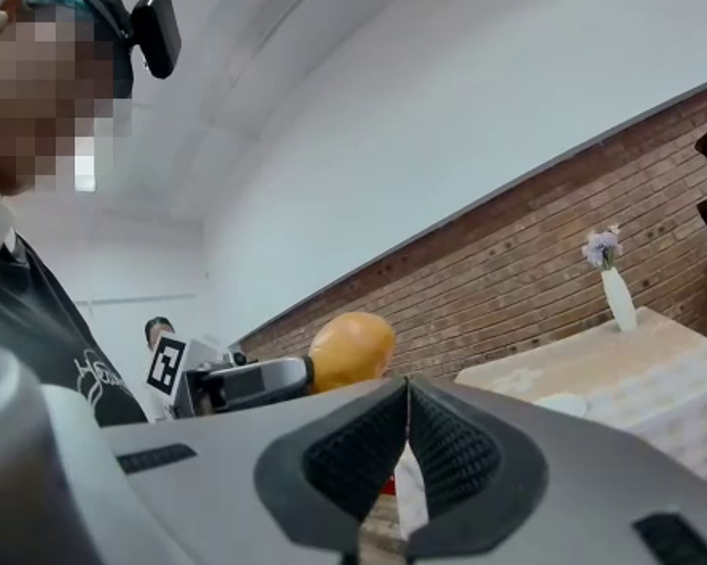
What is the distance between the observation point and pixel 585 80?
0.498m

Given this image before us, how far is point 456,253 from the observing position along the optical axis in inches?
44.18

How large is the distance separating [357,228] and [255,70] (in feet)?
5.272

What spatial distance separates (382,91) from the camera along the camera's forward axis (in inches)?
46.20

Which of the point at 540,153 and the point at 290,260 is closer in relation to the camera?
the point at 540,153

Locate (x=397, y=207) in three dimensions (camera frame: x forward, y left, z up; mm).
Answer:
(1174, -216, 383)

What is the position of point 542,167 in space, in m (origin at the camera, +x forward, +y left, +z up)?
(0.731, -0.766, 0.476)

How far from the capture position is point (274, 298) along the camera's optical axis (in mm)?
2006

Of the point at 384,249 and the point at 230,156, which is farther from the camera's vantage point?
the point at 230,156

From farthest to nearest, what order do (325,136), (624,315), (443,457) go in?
(325,136)
(624,315)
(443,457)

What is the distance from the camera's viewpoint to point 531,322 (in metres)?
0.900

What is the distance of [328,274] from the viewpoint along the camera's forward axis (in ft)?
5.075

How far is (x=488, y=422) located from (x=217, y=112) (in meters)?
2.628

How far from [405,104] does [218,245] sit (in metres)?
2.587

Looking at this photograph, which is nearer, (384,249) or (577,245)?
(577,245)

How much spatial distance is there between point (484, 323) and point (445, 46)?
1522 millimetres

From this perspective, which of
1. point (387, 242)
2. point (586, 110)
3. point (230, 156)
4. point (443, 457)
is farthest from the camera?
point (230, 156)

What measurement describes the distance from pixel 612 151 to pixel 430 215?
2.981 feet

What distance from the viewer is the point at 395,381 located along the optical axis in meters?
0.105

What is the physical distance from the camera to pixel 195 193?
265.7 centimetres

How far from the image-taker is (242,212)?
7.624ft

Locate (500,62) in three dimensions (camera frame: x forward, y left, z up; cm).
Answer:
(72.5, -64.3, 104.8)

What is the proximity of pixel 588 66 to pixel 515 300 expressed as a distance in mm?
1151
